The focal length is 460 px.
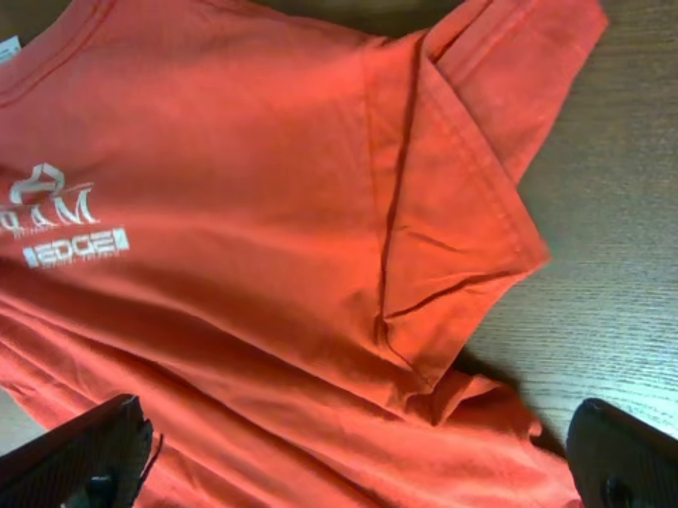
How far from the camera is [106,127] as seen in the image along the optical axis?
0.296 meters

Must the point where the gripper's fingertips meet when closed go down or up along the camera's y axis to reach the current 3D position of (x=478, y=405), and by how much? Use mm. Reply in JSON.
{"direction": "down", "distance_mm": 58}

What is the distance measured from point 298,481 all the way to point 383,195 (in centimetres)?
22.1

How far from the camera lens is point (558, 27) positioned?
206 millimetres

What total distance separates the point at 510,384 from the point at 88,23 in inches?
13.15

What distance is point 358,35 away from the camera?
0.767ft

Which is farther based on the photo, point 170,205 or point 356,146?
point 170,205

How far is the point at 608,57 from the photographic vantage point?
0.210 m

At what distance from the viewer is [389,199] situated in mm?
256

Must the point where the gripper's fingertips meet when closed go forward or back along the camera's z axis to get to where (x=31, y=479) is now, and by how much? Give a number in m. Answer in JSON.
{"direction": "back", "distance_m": 0.030}

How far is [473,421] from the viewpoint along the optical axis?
0.898 ft

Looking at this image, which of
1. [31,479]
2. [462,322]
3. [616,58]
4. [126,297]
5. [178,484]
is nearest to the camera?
[31,479]

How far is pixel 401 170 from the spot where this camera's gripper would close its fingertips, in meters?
0.176

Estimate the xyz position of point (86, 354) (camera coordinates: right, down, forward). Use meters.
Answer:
(-0.191, 0.077, 0.355)

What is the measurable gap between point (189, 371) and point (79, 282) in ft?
0.352

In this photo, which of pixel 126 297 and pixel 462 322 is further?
pixel 126 297

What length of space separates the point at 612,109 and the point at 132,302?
32.3 centimetres

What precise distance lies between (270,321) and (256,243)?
0.173ft

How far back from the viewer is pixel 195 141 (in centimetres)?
28.0

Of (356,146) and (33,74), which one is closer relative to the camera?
(356,146)

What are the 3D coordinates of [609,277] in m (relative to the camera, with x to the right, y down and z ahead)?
(0.144, 0.012, 0.237)

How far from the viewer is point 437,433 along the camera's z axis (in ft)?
0.937

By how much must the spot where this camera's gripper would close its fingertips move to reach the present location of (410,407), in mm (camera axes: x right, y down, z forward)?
(41, 60, 186)

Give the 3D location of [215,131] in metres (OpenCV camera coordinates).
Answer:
(-0.073, -0.072, 0.274)

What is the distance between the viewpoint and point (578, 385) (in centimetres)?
26.1

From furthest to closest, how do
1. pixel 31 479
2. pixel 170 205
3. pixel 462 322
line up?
pixel 170 205 > pixel 462 322 > pixel 31 479
